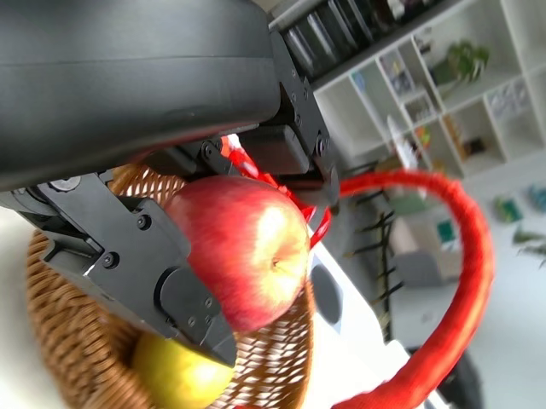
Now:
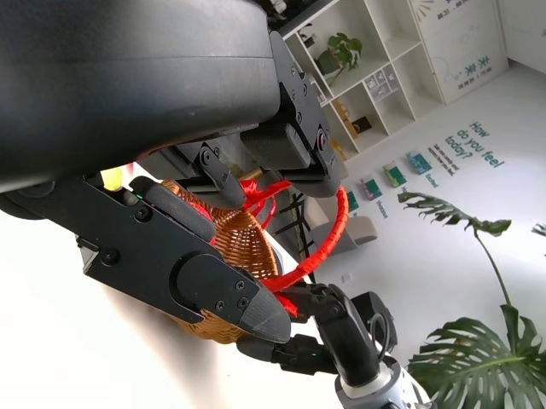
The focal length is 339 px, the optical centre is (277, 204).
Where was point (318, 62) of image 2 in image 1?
[432, 72]
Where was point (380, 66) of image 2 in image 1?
[508, 79]
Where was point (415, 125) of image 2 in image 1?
[543, 153]
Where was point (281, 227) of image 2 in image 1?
[361, 246]
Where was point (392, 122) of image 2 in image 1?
[515, 146]
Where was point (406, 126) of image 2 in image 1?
[532, 153]
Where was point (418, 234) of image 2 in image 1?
[531, 285]
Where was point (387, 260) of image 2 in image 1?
[484, 308]
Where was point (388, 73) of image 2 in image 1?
[519, 89]
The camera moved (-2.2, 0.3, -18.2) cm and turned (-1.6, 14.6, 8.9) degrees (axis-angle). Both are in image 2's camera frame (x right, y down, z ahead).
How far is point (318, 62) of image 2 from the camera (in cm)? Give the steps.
Same point in image 1: (432, 72)
Lens distortion: small
Without the rotation = (432, 72) rotated by (1.6, -14.6, -8.9) degrees = (317, 56)
Parallax in y = 56 - 62 = -6 px, too small to triangulate
Depth by eye ~ 359.8 cm
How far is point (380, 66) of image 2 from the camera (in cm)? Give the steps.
Same point in image 1: (508, 79)
Lens distortion: small
Without the rotation = (508, 79) rotated by (1.6, -14.6, -8.9) degrees = (381, 59)
Parallax in y = 59 - 66 = -7 px, too small to triangulate
Depth by eye ~ 353.6 cm
